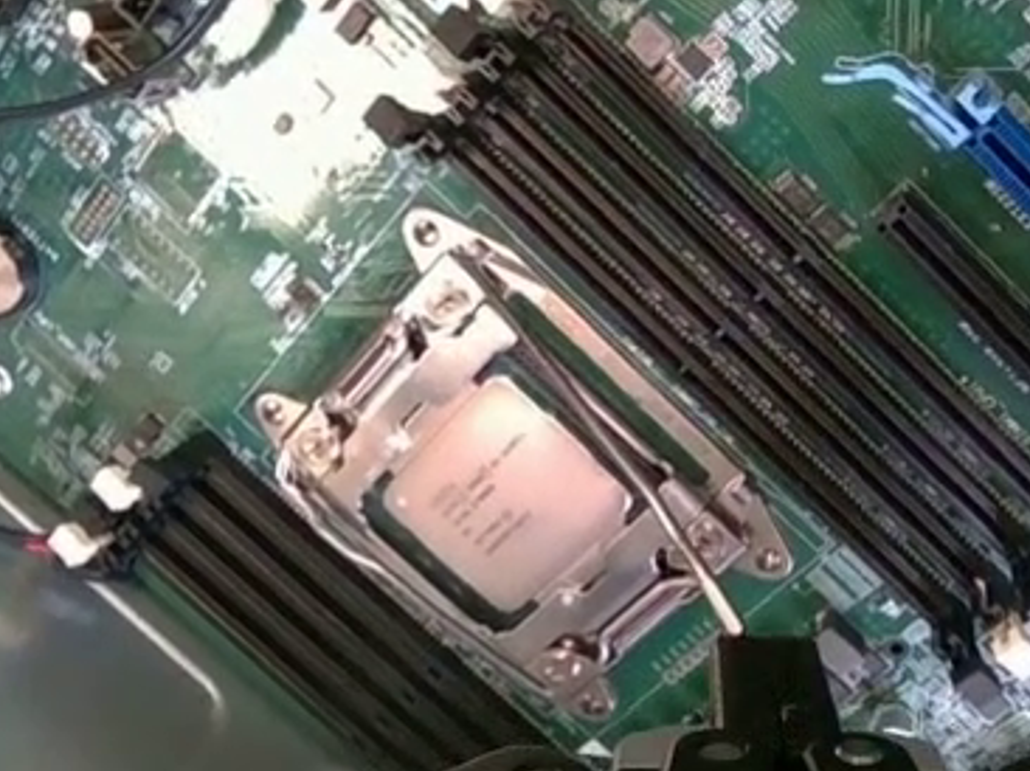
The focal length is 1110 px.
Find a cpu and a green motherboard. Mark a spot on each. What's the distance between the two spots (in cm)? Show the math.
Cpu: at (493, 493), depth ≈ 22.3 cm
Green motherboard: at (710, 40), depth ≈ 19.3 cm
Offset across the image ≈ 9.3 cm
Depth offset = 22.3 - 19.3 = 3.0 cm
Distance = sqrt(offset across the image^2 + depth offset^2) = sqrt(9.3^2 + 3.0^2) = 9.8 cm
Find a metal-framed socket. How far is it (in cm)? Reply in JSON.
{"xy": [347, 423], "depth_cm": 23.0}
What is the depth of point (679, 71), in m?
0.196
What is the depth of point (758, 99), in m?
0.195
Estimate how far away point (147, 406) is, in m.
0.244
